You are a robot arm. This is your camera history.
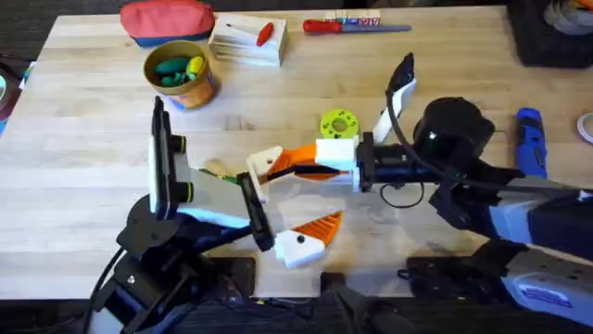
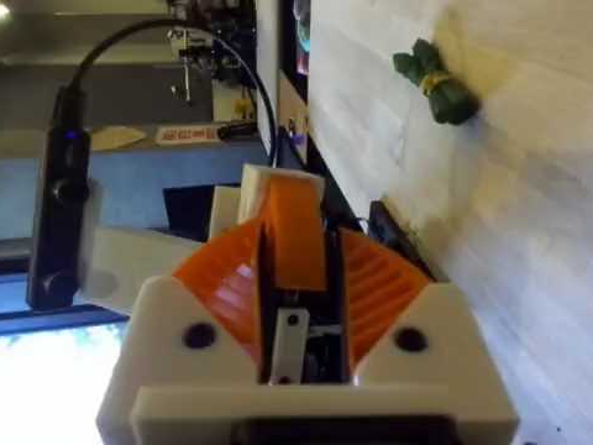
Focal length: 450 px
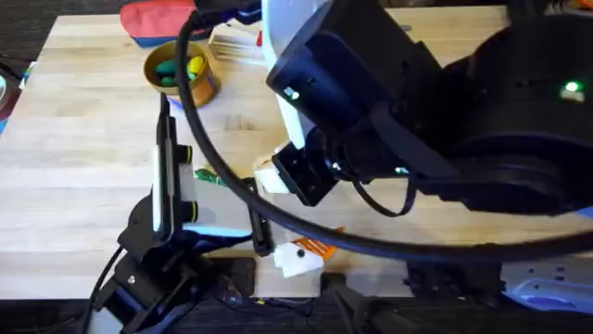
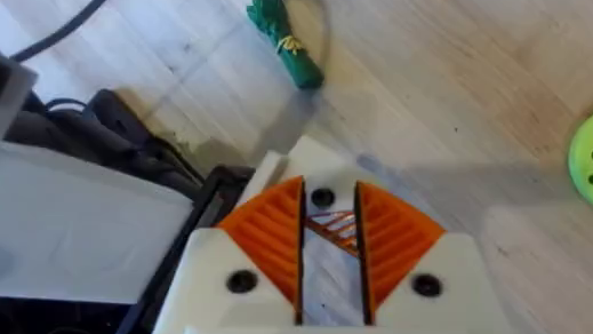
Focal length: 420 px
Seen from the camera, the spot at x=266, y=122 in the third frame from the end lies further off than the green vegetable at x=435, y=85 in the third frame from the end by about 2.22 meters.
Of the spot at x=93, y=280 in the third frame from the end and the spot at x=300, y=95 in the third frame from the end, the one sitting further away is the spot at x=300, y=95 in the third frame from the end.
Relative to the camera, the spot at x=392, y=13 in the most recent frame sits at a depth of 0.37 meters.
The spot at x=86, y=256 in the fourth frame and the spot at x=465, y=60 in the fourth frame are 0.32 meters apart.
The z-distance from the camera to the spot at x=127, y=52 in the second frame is 6.17 meters.
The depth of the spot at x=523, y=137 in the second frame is 0.27 meters.
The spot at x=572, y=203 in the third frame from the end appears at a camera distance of 0.23 meters.
